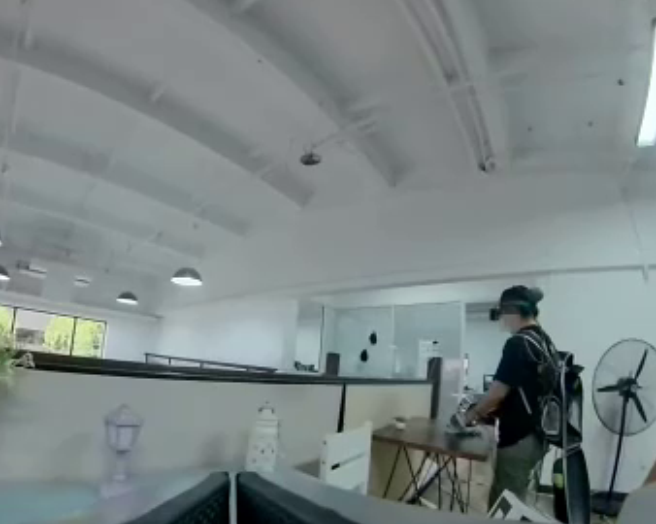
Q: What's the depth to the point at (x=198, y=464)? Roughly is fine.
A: roughly 2 feet
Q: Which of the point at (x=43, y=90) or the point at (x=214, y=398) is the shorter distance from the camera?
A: the point at (x=214, y=398)
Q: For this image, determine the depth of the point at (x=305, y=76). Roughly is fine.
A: roughly 9 feet
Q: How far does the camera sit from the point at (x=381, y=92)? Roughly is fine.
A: roughly 10 feet
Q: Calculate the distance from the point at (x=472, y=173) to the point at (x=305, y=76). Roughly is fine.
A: roughly 8 feet
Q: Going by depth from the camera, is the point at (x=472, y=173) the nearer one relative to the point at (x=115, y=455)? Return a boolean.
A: false
